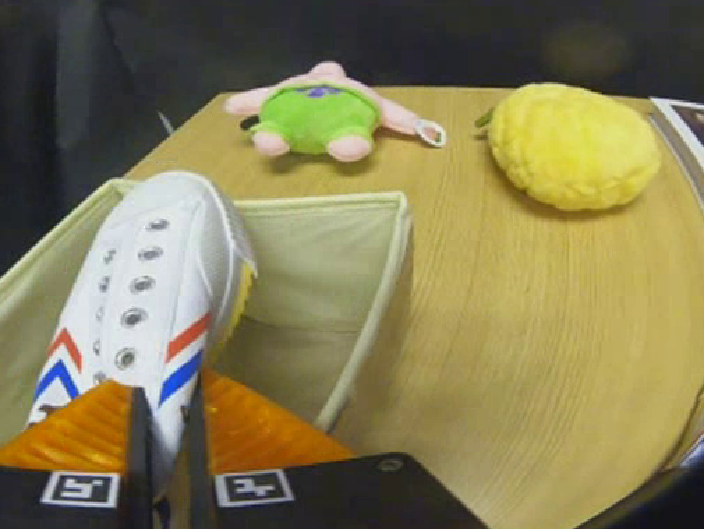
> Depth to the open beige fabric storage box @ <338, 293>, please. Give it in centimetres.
approximately 27.1 centimetres
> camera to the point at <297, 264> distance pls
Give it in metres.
approximately 0.253 metres
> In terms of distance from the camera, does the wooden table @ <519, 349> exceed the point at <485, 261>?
no
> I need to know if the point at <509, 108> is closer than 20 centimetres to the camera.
no
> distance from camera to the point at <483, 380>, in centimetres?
approximately 29.3 centimetres
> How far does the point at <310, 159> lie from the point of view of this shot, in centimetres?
approximately 53.7 centimetres
